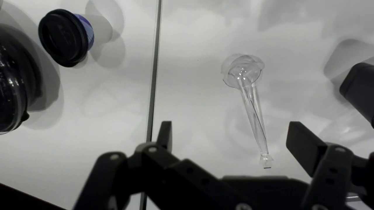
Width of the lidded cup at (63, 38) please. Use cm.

Approx. 7.9 centimeters

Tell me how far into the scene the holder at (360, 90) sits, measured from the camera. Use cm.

Approx. 29.2 centimeters

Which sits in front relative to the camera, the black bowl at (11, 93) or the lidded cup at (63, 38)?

The lidded cup

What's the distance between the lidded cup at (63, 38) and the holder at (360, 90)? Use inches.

Approx. 16.9 inches

